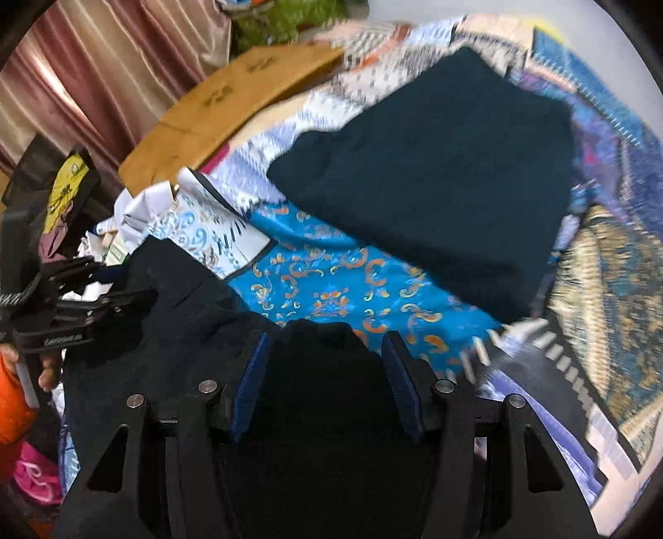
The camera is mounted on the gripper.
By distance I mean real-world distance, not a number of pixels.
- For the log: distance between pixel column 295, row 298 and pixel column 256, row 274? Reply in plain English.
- A straight line from pixel column 295, row 298 to pixel column 256, row 274 would be 49 millimetres long.
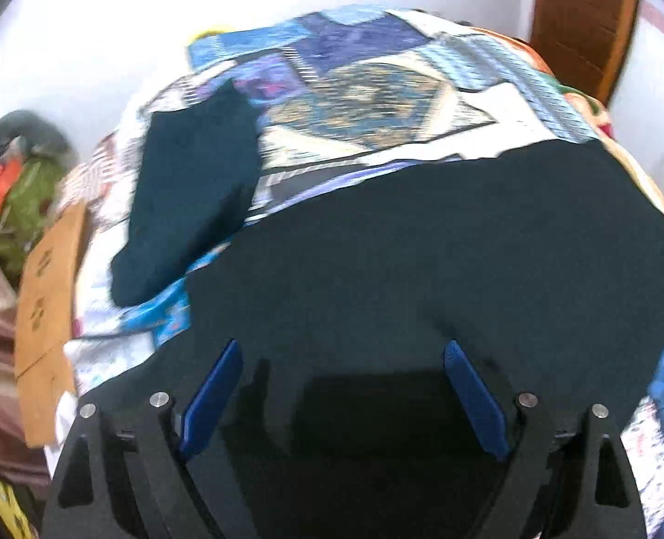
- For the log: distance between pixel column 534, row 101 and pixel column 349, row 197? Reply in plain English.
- A straight line from pixel column 534, row 101 to pixel column 349, row 197 would be 314 millimetres long.
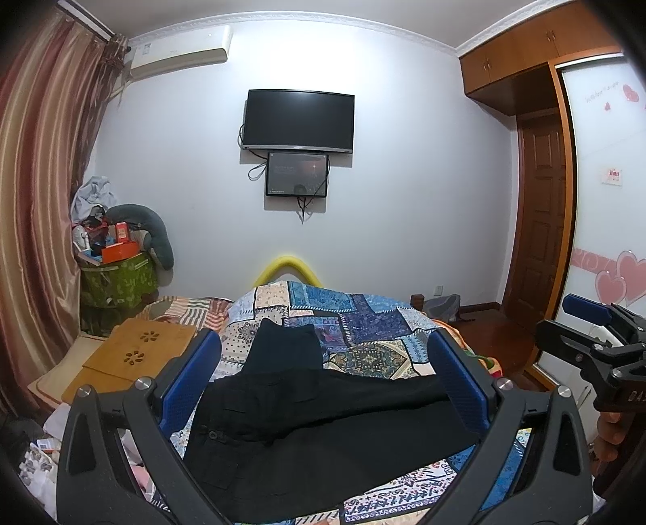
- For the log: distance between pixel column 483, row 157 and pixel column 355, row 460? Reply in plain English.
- A straight line from pixel column 483, row 157 to pixel column 355, row 460 would be 2322 millimetres long.
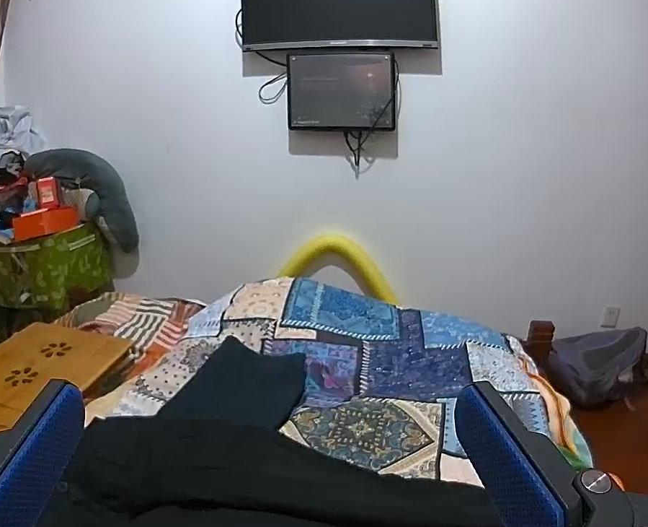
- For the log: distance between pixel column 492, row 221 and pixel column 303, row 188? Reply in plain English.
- A straight line from pixel column 492, row 221 to pixel column 303, row 188 would be 745 millimetres long.
